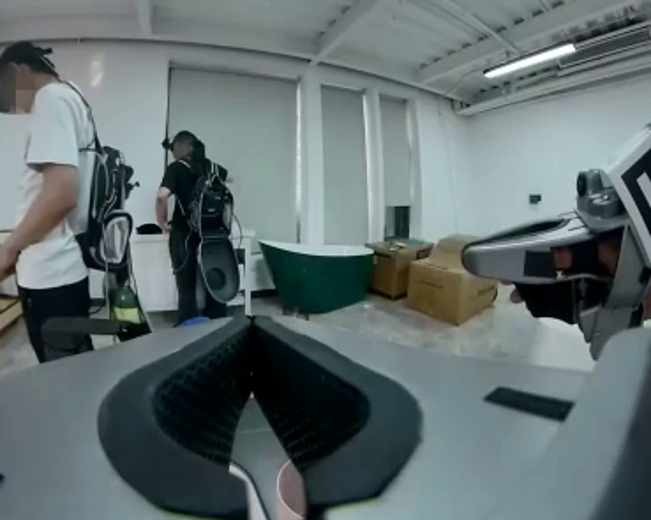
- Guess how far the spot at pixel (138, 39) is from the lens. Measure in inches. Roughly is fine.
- 63 in or so.
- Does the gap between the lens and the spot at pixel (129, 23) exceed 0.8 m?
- yes
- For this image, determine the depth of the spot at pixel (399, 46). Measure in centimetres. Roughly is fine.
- About 264 cm.
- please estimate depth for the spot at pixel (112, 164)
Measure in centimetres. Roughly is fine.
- Estimated at 60 cm.
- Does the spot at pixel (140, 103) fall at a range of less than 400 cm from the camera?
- yes
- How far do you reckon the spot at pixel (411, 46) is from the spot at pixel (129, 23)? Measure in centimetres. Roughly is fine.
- About 327 cm, straight-line.
